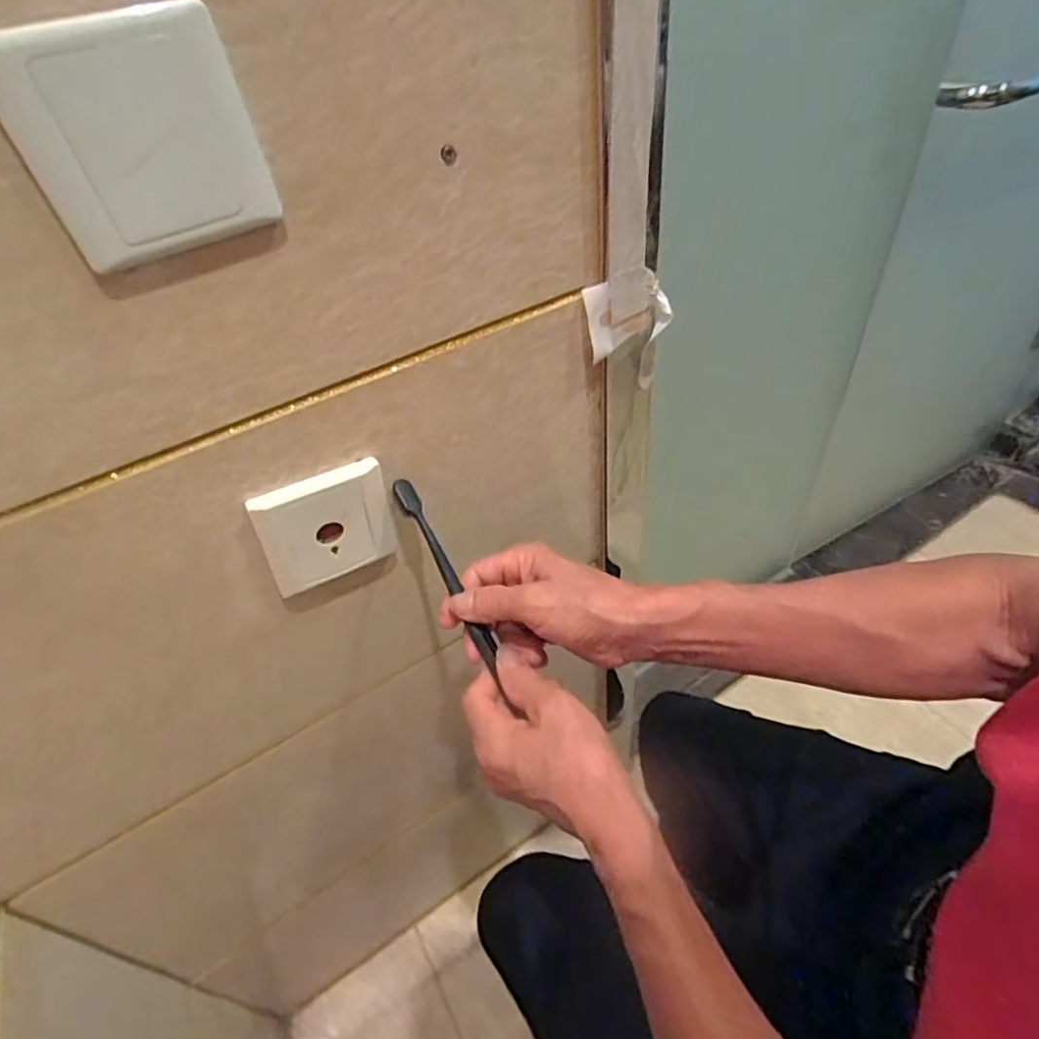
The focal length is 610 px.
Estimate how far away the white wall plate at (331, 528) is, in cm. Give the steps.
Edges: (262, 550), (391, 504)
Physical size: about 8.8 cm
Size in pixels = sqrt((391 - 262)^2 + (550 - 504)^2) = 137 px
Distance = focal length * physical size / size in pixels = 610 * 8.8 / 137 = 39.2 cm
